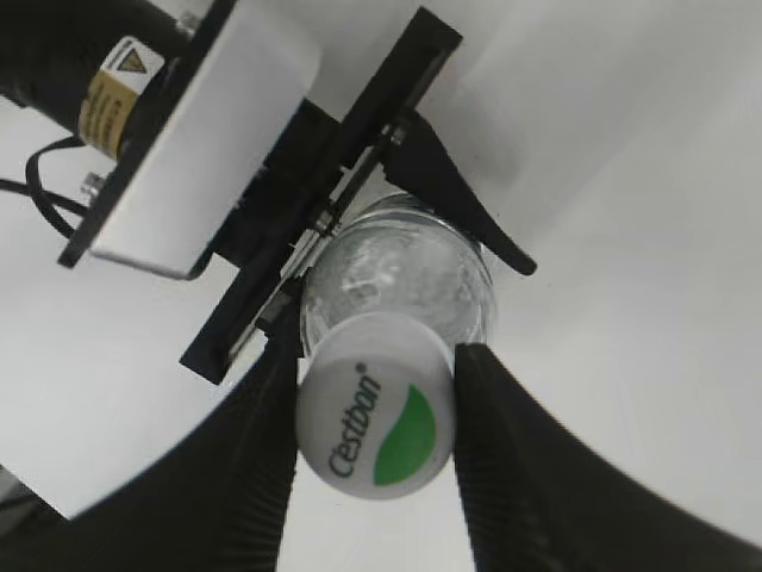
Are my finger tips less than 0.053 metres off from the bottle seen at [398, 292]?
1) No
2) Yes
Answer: 2) Yes
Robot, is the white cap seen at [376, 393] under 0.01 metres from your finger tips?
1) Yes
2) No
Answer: 2) No
